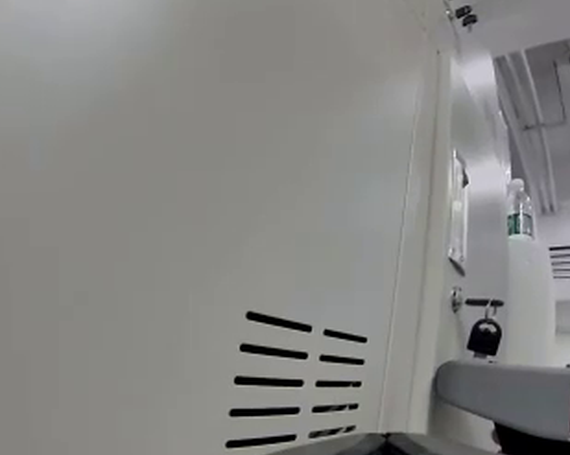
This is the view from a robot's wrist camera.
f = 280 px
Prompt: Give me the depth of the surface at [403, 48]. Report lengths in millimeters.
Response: Roughly 211 mm.

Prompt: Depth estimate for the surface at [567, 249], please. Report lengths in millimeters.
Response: 3805 mm, roughly.

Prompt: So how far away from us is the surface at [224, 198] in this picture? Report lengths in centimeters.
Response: I'd say 10.0 cm.

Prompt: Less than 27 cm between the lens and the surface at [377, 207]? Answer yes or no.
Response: Yes

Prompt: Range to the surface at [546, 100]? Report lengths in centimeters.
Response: 311.8 cm.

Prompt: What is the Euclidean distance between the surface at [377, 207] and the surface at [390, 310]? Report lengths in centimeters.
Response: My estimate is 5.9 cm.

